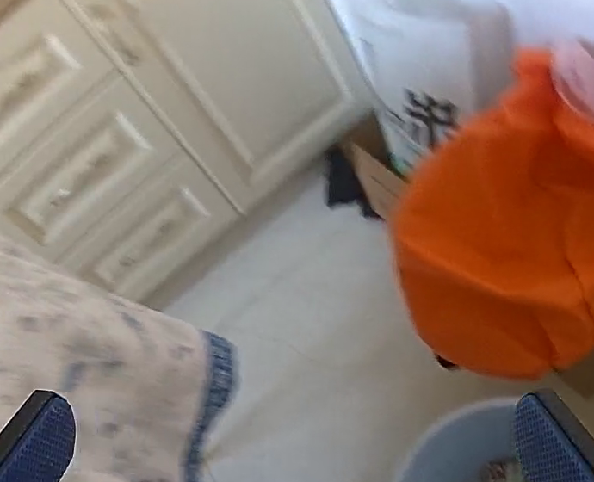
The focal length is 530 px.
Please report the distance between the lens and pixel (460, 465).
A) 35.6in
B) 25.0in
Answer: B
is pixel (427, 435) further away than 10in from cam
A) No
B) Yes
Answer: B
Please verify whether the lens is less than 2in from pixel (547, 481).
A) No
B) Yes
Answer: A
